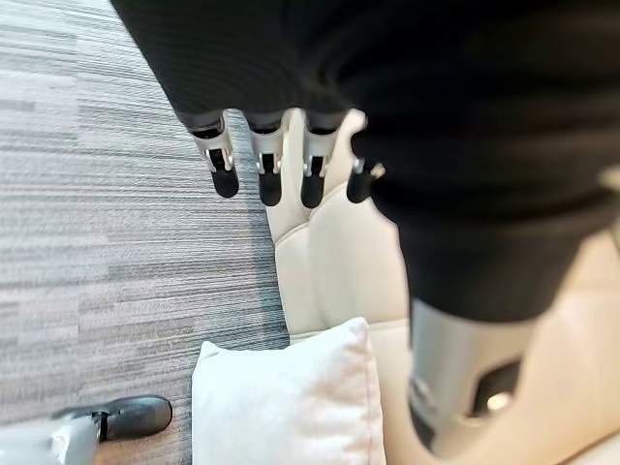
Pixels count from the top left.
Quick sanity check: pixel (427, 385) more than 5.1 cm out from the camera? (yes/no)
yes

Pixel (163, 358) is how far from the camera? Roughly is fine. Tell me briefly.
Somewhere near 58 cm.

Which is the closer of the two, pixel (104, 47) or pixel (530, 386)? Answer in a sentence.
I'd say pixel (530, 386).

